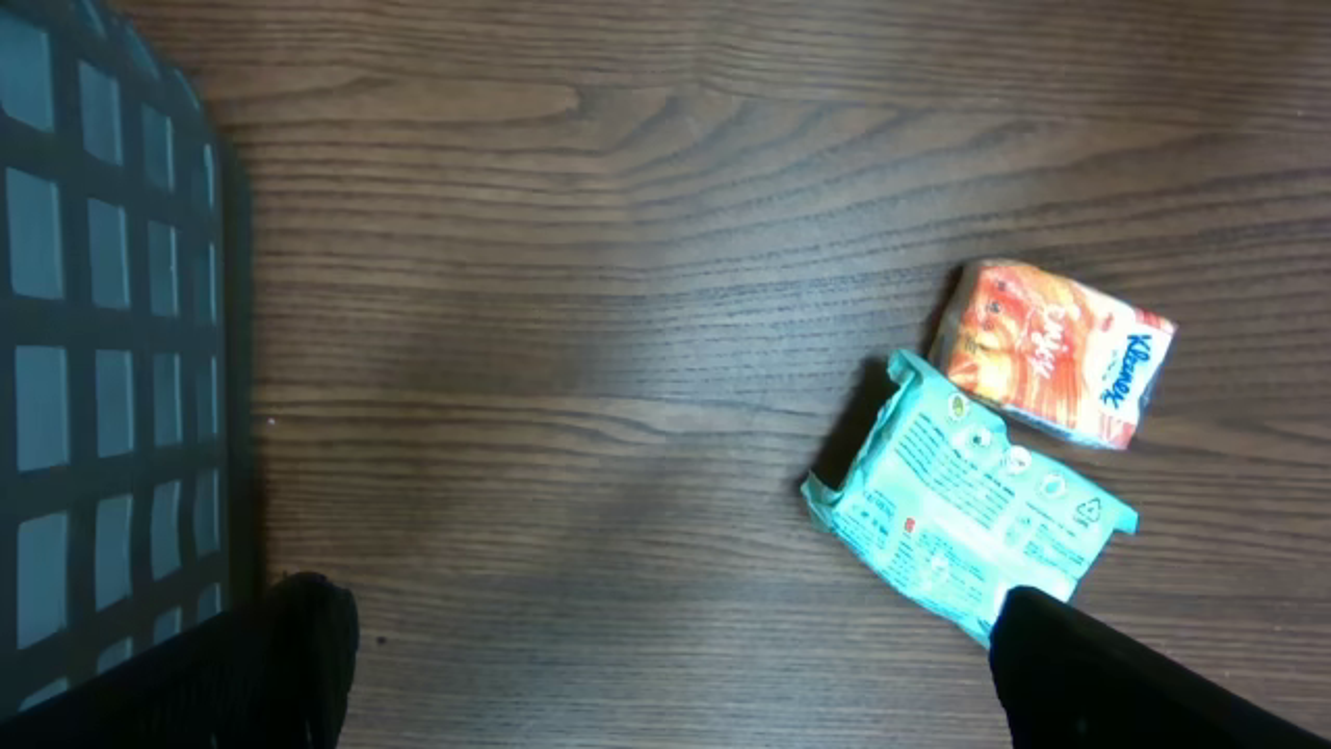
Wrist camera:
Width of the orange packet please. I need it in inches. Return JSON. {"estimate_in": 2.2}
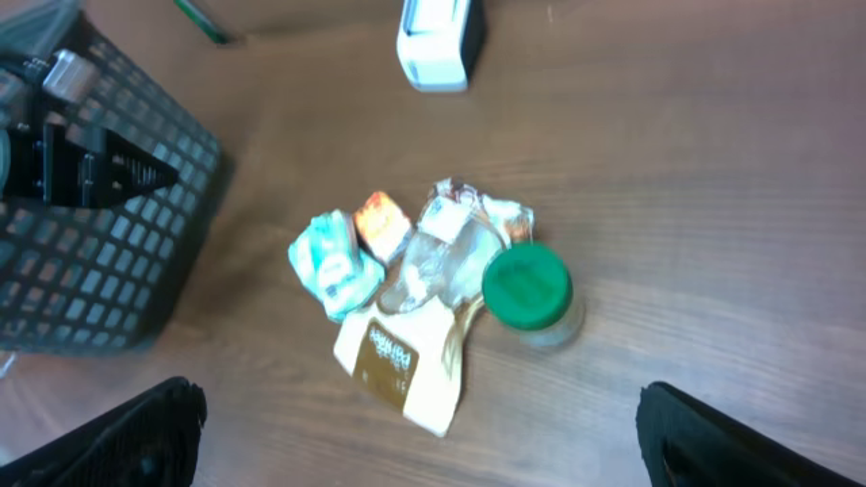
Width of the small container located at [528, 288] please. I need it in inches. Return JSON. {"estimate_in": 2.4}
